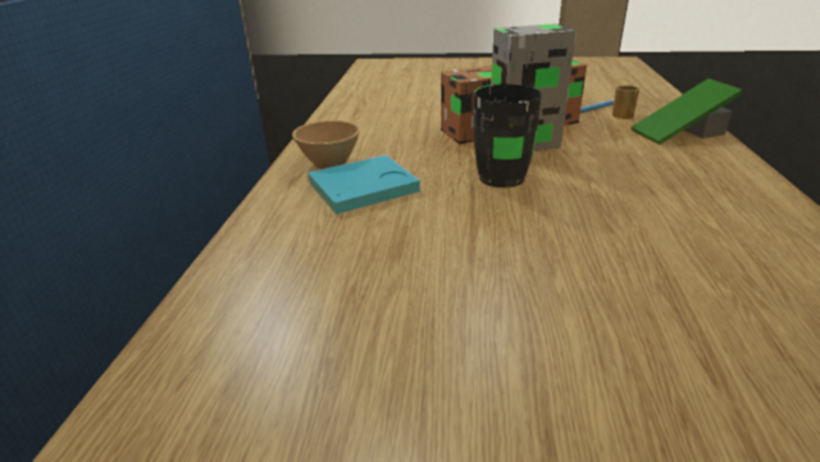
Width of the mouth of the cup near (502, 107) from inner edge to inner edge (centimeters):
9 cm
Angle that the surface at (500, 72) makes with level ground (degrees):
90°
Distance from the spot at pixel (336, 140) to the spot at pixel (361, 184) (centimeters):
17 cm
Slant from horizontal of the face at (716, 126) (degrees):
90°
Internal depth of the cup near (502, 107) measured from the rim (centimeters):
13 cm
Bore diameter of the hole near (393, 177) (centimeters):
4 cm
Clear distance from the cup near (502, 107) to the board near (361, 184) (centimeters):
9 cm
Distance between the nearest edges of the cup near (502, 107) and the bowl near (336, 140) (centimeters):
19 cm
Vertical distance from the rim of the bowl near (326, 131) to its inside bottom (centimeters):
5 cm
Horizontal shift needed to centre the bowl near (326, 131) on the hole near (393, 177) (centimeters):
15 cm
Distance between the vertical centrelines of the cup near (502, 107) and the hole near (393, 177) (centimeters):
17 cm
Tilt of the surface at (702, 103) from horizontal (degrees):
26°
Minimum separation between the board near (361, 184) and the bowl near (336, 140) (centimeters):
2 cm
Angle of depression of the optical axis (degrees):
31°
